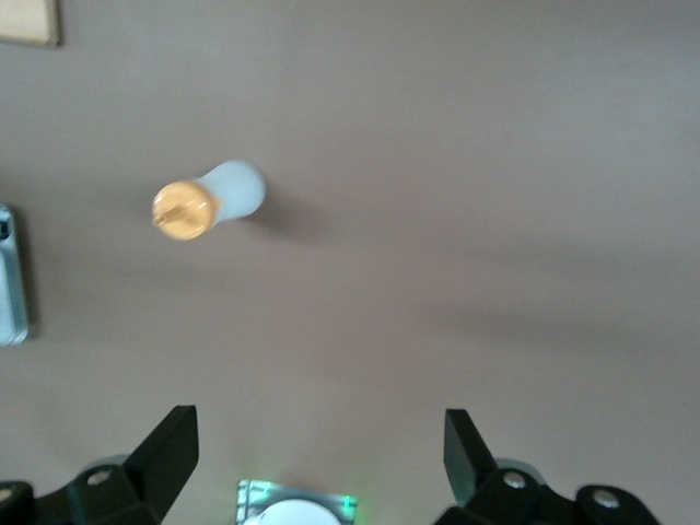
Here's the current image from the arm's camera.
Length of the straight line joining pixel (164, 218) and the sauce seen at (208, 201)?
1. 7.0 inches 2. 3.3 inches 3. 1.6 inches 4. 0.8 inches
3
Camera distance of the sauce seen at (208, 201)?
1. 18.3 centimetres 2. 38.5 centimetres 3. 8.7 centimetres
2
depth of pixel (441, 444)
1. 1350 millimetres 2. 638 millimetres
2
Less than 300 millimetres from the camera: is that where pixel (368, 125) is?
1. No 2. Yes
1
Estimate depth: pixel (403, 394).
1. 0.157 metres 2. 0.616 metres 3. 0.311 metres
2
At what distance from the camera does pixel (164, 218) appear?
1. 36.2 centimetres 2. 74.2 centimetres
1
